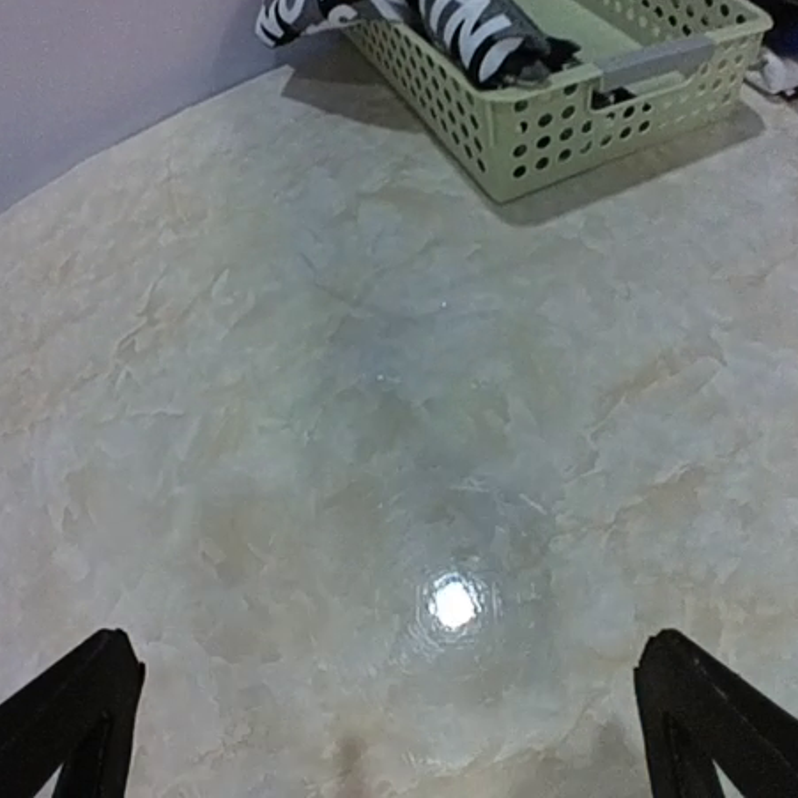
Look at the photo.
Relative to the gripper, is the basket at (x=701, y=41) on the left? Reply YES or NO.
NO
How far in front of the end effector tip, along its axis, is the basket? Use inches. Round it. Number only.
10
